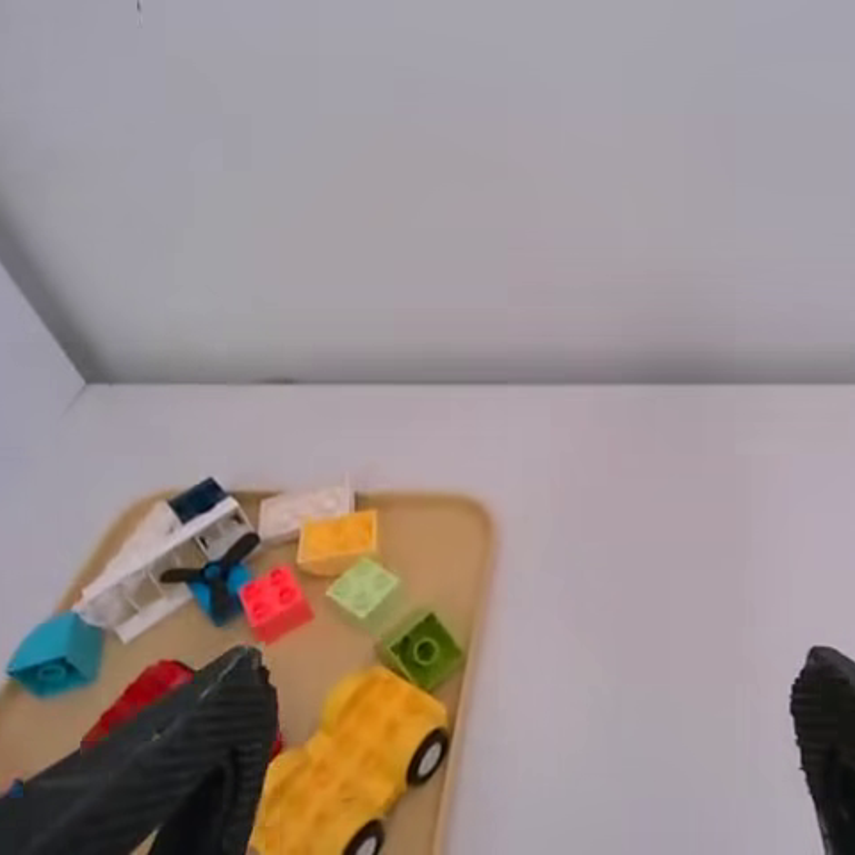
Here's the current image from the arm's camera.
Relative to the camera, the green brick @ <423, 654> sits at a depth of 38 centimeters.
With respect to the gripper tips, the lateral displacement of the yellow wheeled car block @ <333, 768> is 9 centimeters left.
From the hand's current position, the green brick @ <423, 654> is to the left.
In the camera picture, the jaws need to travel toward the yellow wheeled car block @ <333, 768> by going down.
